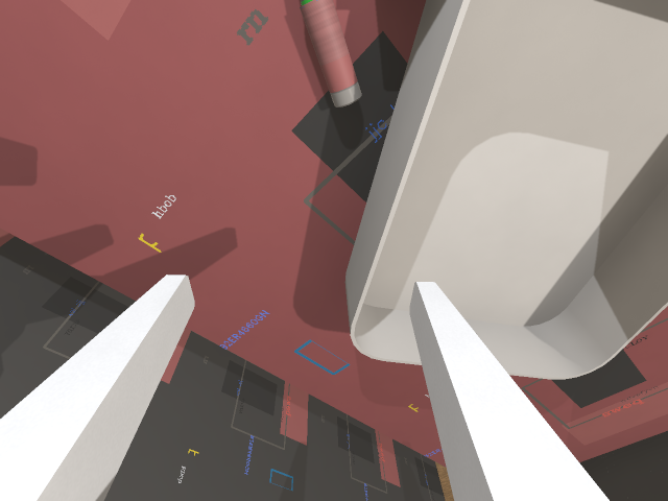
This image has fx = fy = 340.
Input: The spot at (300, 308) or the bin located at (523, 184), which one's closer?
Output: bin located at (523, 184)
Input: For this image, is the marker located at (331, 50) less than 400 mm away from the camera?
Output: yes
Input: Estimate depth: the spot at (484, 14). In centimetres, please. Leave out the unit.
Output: 19.6
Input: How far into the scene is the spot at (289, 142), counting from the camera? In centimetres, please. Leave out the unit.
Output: 23.7
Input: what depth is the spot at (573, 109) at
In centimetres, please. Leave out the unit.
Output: 22.8
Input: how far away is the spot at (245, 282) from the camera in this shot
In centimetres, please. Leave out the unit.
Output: 30.7
